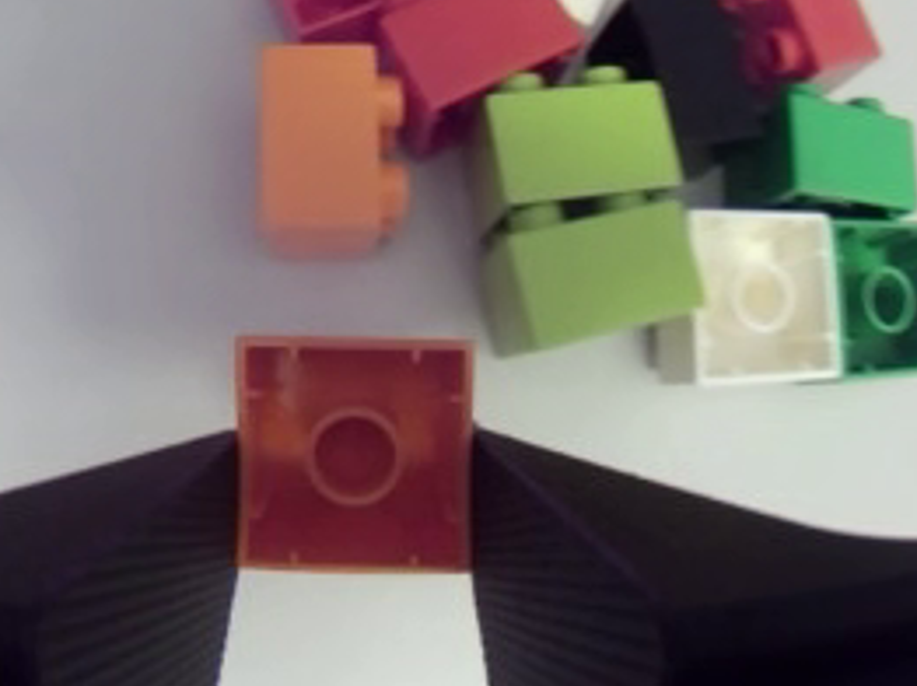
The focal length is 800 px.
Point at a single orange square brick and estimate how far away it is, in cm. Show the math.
Pixel: (351, 439)
Opposite edges: (355, 341), (355, 568)
Size in the image = 568 − 341 = 227 px
Physical size ≈ 3.0 cm
Depth = focal length × physical size ÷ size in the image = 800 × 3.0 ÷ 227 = 10.6 cm
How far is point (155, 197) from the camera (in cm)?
15.7
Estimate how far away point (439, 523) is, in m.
0.10
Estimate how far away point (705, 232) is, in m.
0.14
